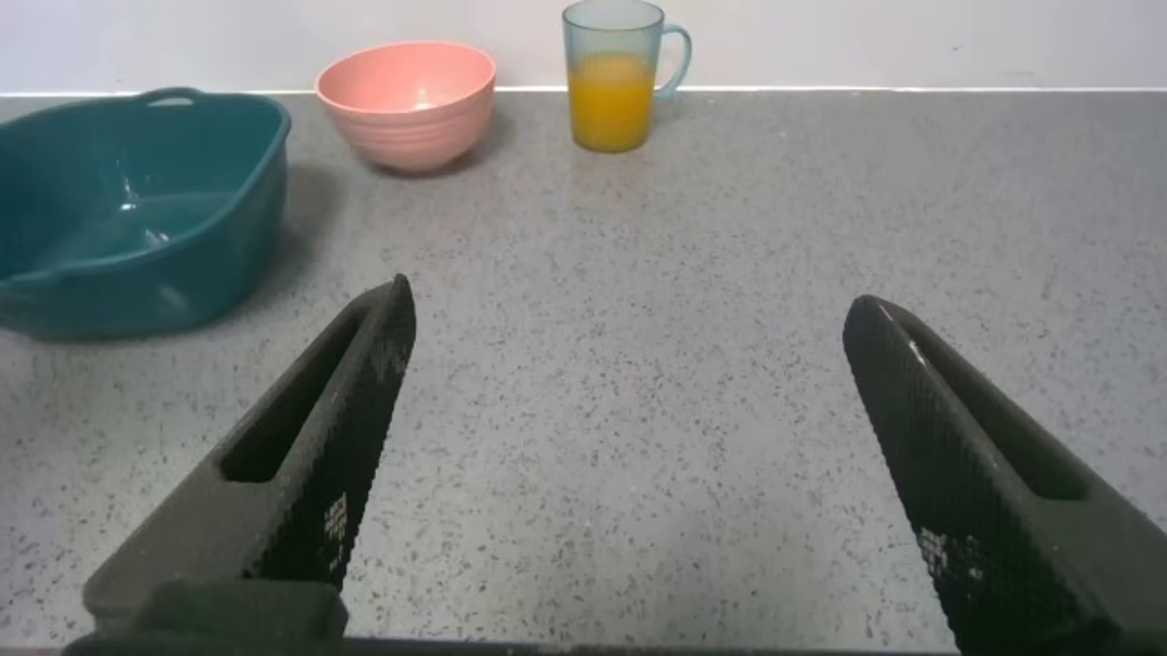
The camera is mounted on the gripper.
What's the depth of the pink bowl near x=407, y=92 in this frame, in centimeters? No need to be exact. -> 55
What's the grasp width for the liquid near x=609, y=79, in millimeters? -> 70
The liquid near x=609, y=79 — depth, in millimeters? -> 487
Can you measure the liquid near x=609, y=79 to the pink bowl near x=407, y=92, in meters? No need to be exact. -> 0.19
